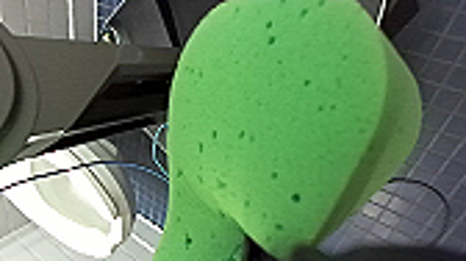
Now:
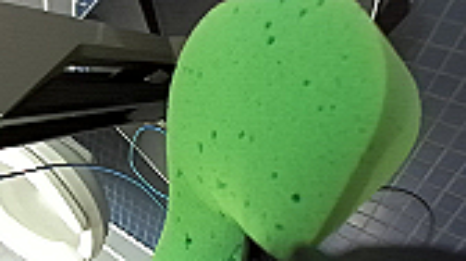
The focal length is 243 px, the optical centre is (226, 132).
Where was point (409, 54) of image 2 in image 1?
[423, 46]
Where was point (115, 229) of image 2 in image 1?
[140, 218]
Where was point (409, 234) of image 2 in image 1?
[424, 225]
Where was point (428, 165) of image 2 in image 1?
[444, 156]
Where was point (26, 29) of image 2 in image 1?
[77, 57]
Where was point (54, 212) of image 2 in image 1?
[86, 202]
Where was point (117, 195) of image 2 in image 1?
[141, 186]
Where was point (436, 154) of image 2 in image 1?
[453, 145]
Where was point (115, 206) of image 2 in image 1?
[139, 196]
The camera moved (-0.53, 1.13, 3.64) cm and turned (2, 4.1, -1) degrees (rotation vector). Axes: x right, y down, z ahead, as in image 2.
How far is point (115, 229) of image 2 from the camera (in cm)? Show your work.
Same point in image 1: (140, 218)
Lens distortion: small
With the camera's turn undone = (140, 218) rotated by (-2, -4.1, 1) degrees = (117, 229)
Disparity in x = 117 - 115 = 2 px, too small to triangulate
Depth by eye: about 118.9 cm
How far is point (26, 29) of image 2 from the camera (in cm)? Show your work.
Same point in image 1: (77, 57)
Lens distortion: small
With the camera's turn undone = (77, 57) rotated by (-2, -4.1, 1) degrees = (55, 60)
Disparity in y = 60 - 29 = 31 px
Pixels from centre = 60 - 132 = -72 px
Depth = (focal length * move down - pixels from centre * move ahead) / disparity = (243 * 1.13 - (-72) * 3.64) / 31 = (274.59 - (-262.08)) / 31 = 536.67 / 31 = 17.3 cm
